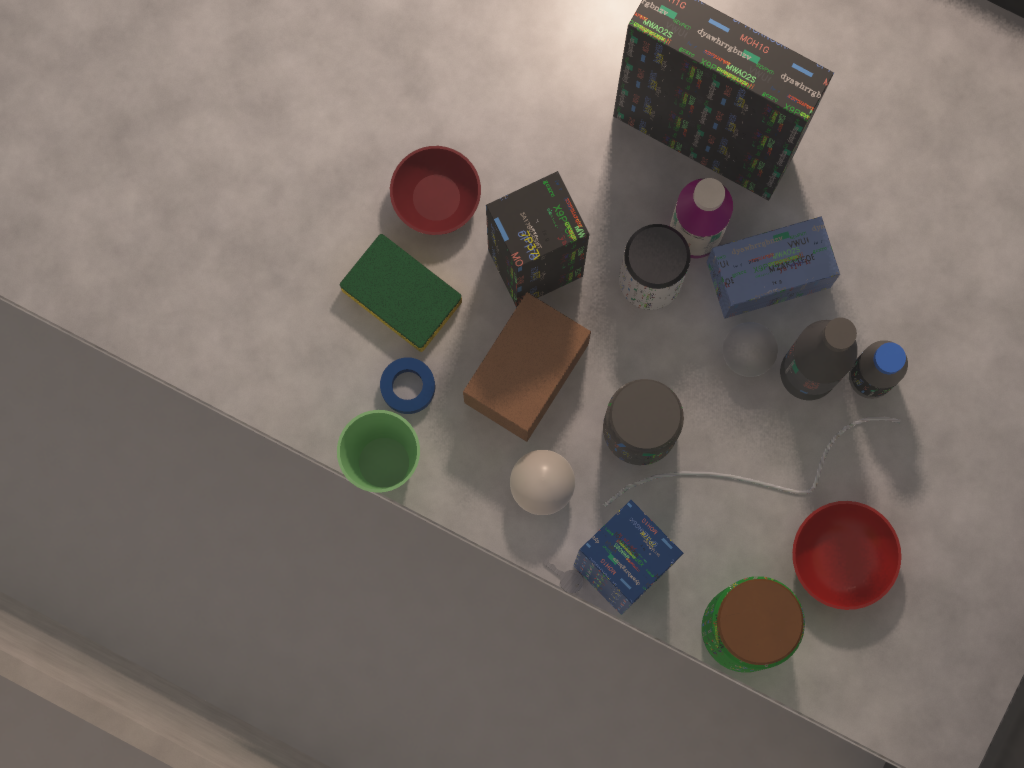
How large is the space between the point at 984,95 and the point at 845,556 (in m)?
0.52

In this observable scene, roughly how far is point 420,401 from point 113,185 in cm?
40.2

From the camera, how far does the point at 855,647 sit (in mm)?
2293

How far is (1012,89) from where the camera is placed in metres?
2.38

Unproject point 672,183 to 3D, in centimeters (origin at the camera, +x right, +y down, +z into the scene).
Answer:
(16.9, -21.2, 236.7)

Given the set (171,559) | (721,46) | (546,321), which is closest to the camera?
(721,46)

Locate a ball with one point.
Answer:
(542, 482)

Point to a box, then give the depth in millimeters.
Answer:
(773, 267), 2280 millimeters

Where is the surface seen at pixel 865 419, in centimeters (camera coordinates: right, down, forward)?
(36.7, 3.7, 232.5)

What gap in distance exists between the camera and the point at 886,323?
2.34 metres

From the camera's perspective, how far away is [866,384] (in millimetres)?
2272

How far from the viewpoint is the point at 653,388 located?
222.8 centimetres

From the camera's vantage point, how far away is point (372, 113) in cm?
237.9

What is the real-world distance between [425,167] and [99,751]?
1.01 meters

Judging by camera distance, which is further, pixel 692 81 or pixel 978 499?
pixel 978 499

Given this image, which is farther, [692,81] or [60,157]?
[60,157]

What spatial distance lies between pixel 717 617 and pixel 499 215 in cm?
43.9

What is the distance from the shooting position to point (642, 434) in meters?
2.22

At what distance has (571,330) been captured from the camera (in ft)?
7.42
